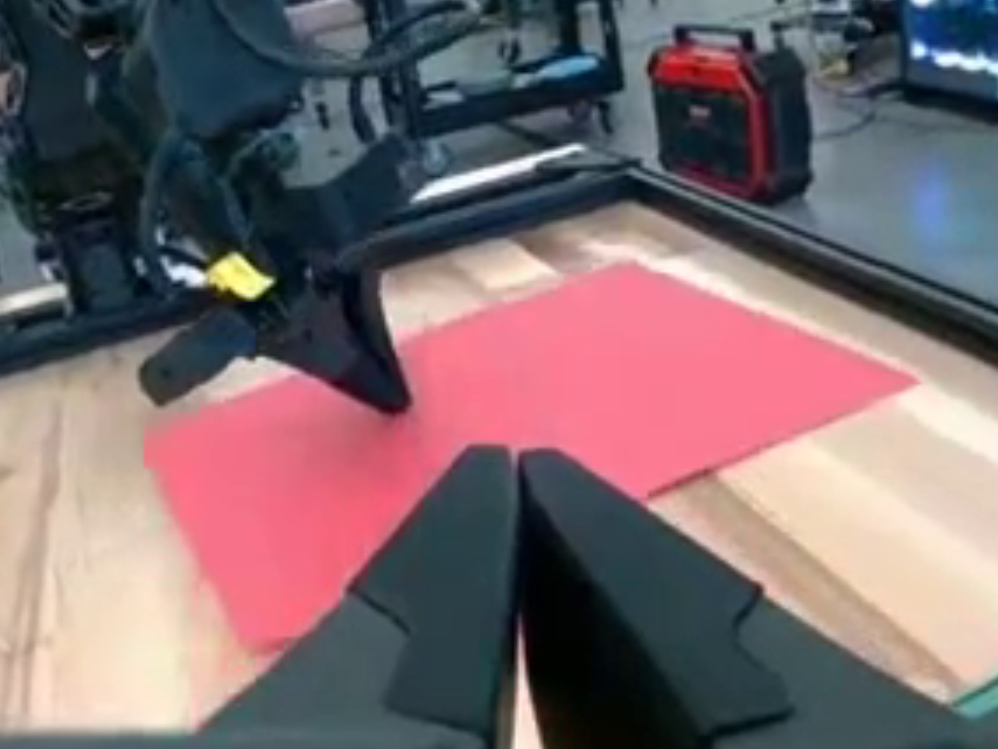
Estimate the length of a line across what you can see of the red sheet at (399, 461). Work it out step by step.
Actual size ≈ 30.0 cm
Endpoints: (194, 544), (765, 315)
Apparent size = sqrt((765 - 194)^2 + (544 - 315)^2) = 615 px
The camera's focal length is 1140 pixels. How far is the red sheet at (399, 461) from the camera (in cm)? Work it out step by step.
Depth = focal length * actual size / apparent size = 1140 * 30.0 / 615 = 55.6 cm
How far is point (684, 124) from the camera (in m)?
3.366
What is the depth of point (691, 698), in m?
0.061
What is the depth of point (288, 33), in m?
0.458
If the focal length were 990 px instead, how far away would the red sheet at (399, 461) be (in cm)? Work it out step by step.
Depth = focal length * actual size / apparent size = 990 * 30.0 / 615 = 48.3 cm
